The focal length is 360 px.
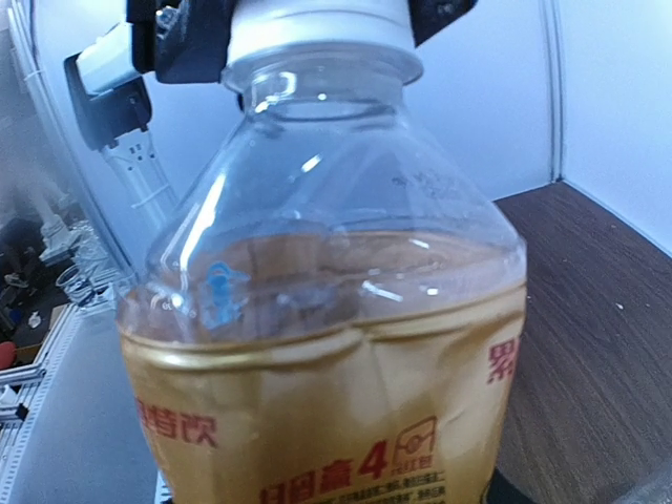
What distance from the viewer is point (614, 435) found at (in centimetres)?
26.1

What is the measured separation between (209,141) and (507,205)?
0.586 m

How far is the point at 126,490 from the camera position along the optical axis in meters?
0.326

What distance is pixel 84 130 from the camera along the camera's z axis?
34.3cm

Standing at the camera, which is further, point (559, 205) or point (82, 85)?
point (559, 205)

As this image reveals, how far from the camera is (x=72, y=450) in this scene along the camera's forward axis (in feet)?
1.246

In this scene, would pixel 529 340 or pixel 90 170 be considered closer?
pixel 529 340

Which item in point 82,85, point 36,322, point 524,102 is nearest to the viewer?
point 82,85

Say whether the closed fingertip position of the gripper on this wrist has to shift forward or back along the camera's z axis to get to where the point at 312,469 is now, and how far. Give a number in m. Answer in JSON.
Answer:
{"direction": "back", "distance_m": 0.044}

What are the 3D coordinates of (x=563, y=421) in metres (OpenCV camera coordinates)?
(0.238, 0.184, 0.299)

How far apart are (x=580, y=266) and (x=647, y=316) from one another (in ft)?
0.467

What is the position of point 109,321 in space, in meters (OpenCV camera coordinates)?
(-0.497, 0.155, 0.645)

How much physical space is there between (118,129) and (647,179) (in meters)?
0.829

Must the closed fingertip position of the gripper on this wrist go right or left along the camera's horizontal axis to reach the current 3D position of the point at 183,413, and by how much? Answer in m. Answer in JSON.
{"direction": "left", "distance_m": 0.025}

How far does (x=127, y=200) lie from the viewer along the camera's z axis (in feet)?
2.016

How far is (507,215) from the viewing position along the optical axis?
63.7cm

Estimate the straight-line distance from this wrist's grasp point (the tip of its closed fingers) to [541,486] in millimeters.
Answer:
304

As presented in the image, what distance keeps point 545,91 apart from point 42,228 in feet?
5.185

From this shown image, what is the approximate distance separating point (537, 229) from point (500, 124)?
24.2cm

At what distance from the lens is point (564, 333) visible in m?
0.391

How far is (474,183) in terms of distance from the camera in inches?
28.46

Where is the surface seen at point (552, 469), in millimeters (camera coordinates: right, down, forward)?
(209, 217, 262)

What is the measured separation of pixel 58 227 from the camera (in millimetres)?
1013

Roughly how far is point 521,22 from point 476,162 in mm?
322

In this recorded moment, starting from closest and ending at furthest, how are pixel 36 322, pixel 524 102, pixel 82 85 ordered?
pixel 82 85 < pixel 524 102 < pixel 36 322

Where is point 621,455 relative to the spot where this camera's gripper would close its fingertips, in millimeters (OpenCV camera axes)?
(284, 155, 150)

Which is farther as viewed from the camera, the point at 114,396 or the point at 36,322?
the point at 36,322
